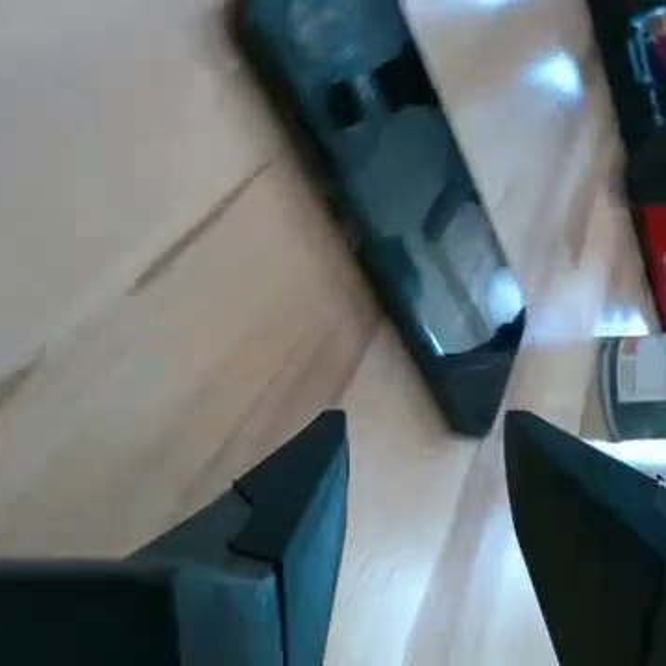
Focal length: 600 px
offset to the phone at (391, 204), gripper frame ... 1cm left, 3cm up, 7cm forward
